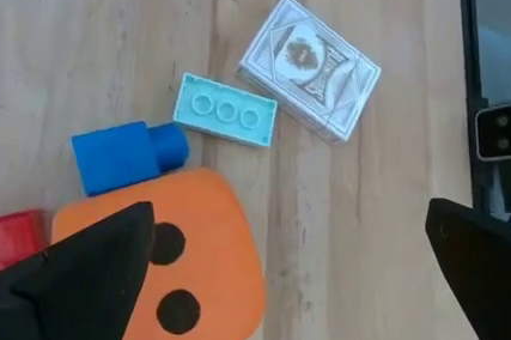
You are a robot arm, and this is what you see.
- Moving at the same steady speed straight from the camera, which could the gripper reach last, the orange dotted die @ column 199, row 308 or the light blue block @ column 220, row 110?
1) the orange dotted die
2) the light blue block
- 2
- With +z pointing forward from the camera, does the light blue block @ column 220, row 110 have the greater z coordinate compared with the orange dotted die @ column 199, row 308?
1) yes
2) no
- 1
